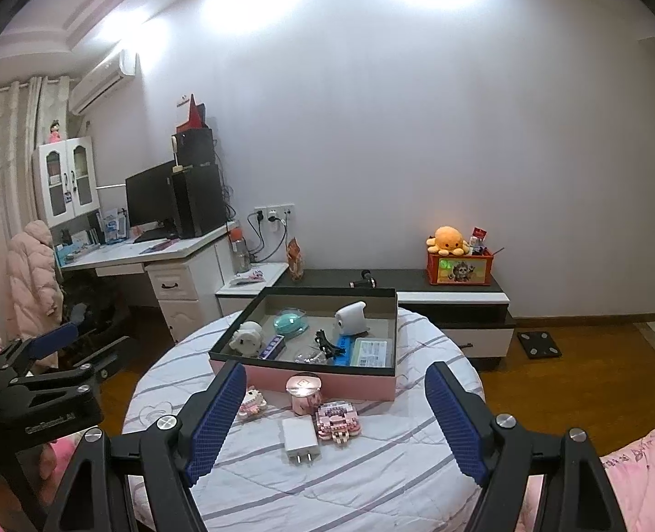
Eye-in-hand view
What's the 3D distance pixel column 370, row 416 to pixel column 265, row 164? 1.48 meters
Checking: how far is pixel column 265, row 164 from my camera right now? 1.51 meters
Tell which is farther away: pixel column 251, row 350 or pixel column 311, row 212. Pixel column 311, row 212
